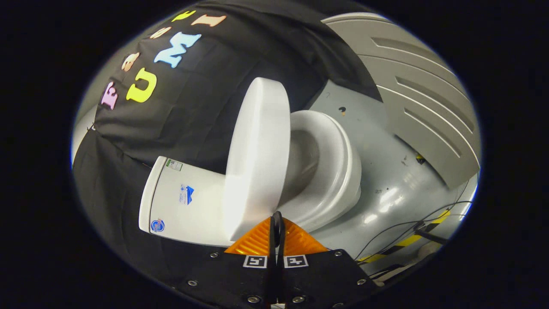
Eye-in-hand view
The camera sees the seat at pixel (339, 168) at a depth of 230 mm.
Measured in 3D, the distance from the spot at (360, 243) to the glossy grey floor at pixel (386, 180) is 322 mm.
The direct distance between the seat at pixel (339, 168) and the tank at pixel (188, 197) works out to 469 mm.
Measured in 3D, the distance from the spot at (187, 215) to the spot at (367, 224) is 674 mm.
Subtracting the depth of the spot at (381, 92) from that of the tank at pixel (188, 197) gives 144 mm.
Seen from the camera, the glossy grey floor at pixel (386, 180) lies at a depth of 455 mm.
